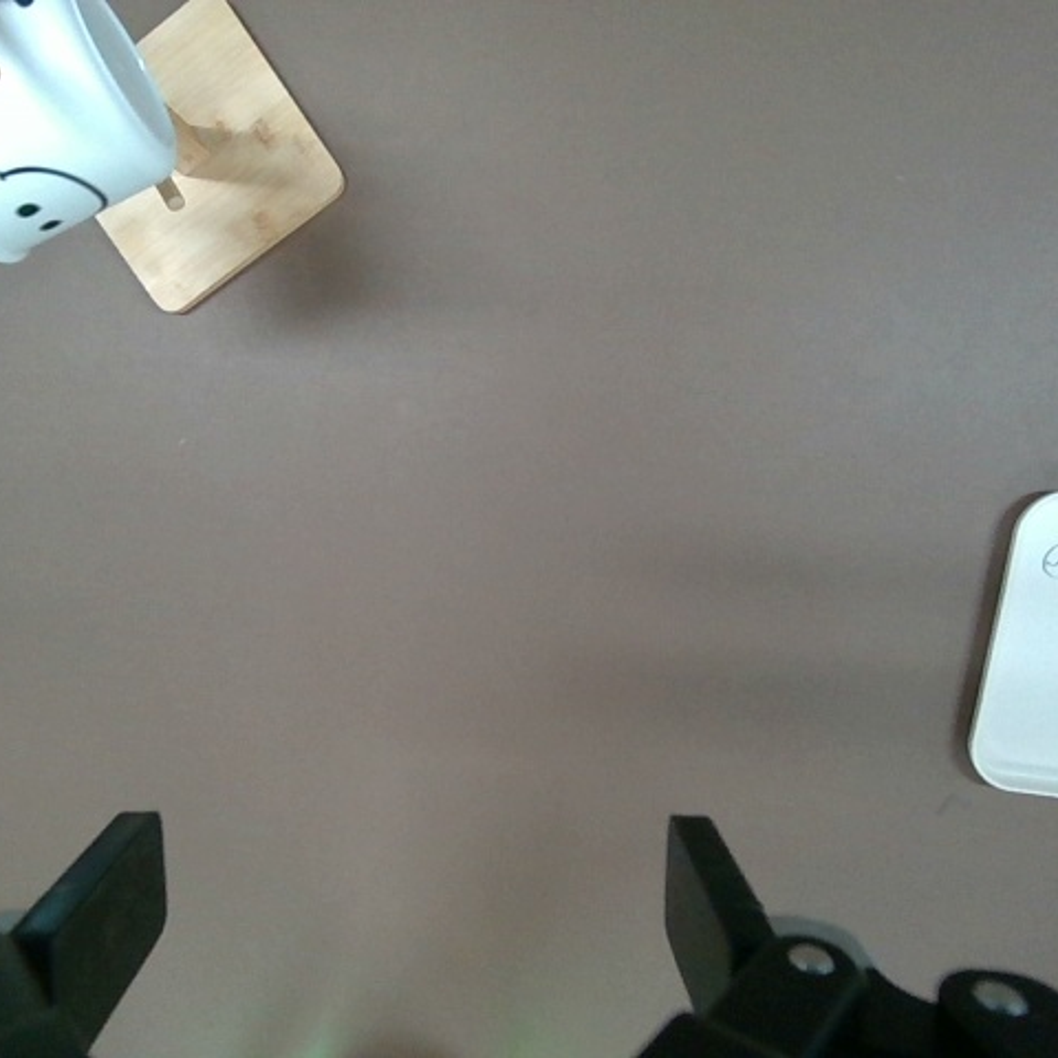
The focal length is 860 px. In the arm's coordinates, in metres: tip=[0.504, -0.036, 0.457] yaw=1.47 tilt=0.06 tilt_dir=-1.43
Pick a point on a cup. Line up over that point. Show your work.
Cup: pixel (14, 159)
Spot straight below the gripper: (490, 559)
Error right in the picture: about -0.170 m
Error up in the picture: about 0.192 m
Picture right, in the arm's axes = (cos(yaw), sin(yaw)) = (cos(1.47), sin(1.47)) = (0.101, 0.995)
Picture up, in the arm's axes = (-sin(yaw), cos(yaw)) = (-0.995, 0.101)
Move = error right * picture right + error up * picture up = -0.170 * (0.101, 0.995) + 0.192 * (-0.995, 0.101) = (-0.208, -0.150) m
Goal = tip + move = (0.504, -0.036) + (-0.208, -0.150) = (0.296, -0.186) m
Distance to move = sqrt((-0.208)^2 + (-0.150)^2) = 0.256 m
Lined up before moving (within 0.02 m)? 0.256 >= 0.02, so no
